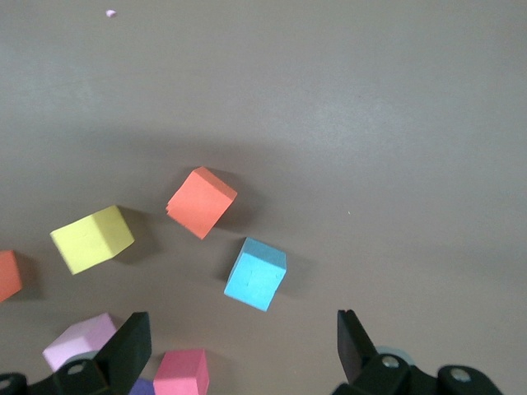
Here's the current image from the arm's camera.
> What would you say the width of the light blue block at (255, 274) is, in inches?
2.4in
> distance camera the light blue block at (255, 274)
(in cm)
39.1cm
